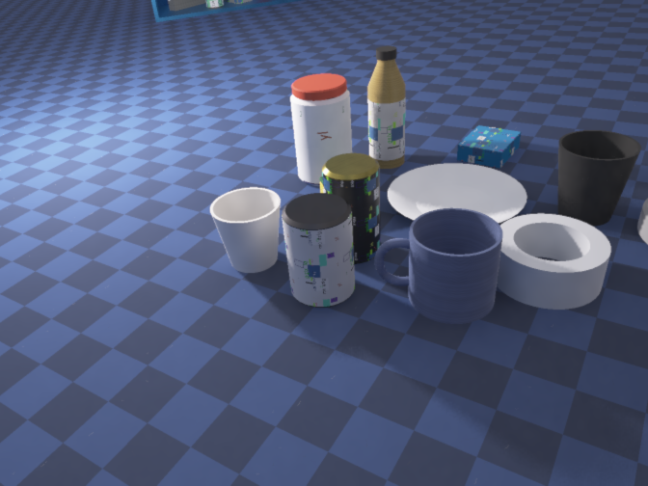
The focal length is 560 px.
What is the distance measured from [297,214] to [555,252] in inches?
12.23

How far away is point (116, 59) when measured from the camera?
1.646m

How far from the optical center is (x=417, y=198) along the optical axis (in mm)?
803

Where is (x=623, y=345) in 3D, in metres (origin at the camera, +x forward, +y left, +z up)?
(0.548, -0.284, -0.098)

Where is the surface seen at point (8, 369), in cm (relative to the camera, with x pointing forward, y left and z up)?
(57.0, 33.5, -13.4)

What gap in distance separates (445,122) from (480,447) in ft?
2.289

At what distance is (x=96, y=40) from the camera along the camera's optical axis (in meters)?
1.899

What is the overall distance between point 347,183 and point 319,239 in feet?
0.290

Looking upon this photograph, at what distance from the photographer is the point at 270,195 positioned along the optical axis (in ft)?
2.261

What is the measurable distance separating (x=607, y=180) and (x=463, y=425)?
1.206 feet

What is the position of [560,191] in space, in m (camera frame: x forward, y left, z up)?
(0.724, -0.299, 0.066)

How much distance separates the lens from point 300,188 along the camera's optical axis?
863 mm

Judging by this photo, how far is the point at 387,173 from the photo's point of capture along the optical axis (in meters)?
0.884

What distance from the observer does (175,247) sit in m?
0.747

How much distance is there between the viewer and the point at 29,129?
3.895 feet

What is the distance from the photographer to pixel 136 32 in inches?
76.68

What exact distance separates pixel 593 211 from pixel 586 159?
0.076 m

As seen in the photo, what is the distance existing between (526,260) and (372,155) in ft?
1.216
